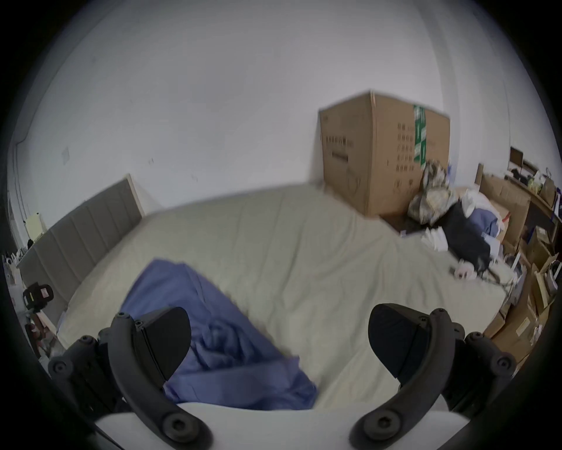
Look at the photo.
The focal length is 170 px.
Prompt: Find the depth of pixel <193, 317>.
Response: 33.4 cm

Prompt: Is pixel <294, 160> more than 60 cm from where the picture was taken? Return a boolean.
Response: true

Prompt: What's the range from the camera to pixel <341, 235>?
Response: 56.1 cm

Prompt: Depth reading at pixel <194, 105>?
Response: 79.5 cm

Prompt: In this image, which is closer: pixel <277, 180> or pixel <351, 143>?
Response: pixel <351, 143>

